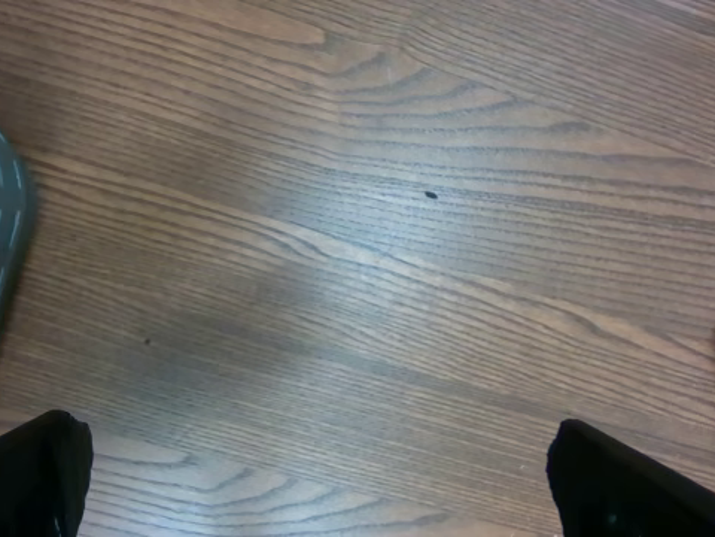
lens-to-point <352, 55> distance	31 centimeters
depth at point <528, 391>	34 centimeters
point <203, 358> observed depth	30 centimeters
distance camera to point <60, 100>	28 centimeters
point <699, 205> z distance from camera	36 centimeters
